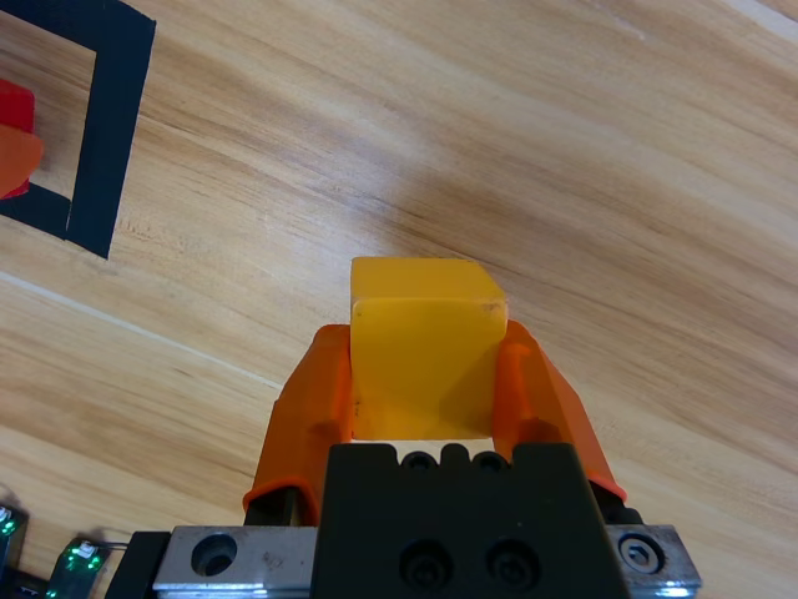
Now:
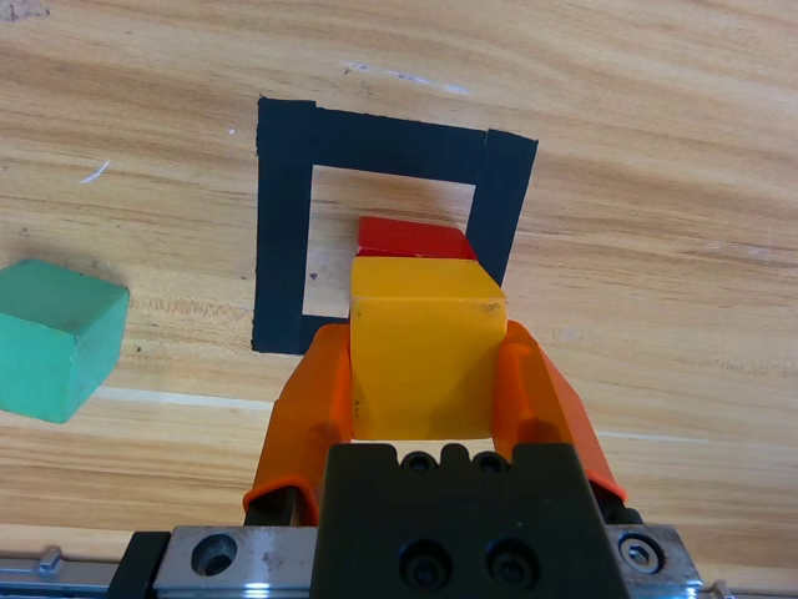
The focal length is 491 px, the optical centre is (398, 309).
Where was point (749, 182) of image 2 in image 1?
[372, 128]
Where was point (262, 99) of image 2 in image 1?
out of view
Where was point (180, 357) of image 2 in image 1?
out of view
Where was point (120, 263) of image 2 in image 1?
out of view
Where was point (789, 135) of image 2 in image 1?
[409, 88]
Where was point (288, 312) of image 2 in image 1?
out of view
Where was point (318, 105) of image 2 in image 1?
out of view
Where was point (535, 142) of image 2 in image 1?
[153, 23]
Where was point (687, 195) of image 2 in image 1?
[309, 124]
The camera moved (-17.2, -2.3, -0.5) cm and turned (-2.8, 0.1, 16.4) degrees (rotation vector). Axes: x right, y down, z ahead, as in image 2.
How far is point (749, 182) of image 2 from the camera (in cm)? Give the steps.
Match in image 1: (372, 128)
Lens distortion: small
Corrected for the turn = (372, 128) rotated by (2.8, -0.1, -16.4) degrees = (316, 116)
Parallax in x = 316 - 749 = -433 px
Pixels from centre = 316 - 398 = -82 px
Depth = (focal length * move right - pixels from centre * move ahead) / parallax = (491 * (-17.2) - (-82) * (-0.5)) / (-433) = (-8445.2 - 41) / (-433) = -8486.2 / (-433) = 19.6 cm
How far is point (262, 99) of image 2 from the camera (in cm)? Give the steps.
Match in image 1: out of view, so can't triangulate
Depth: about 17.1 cm
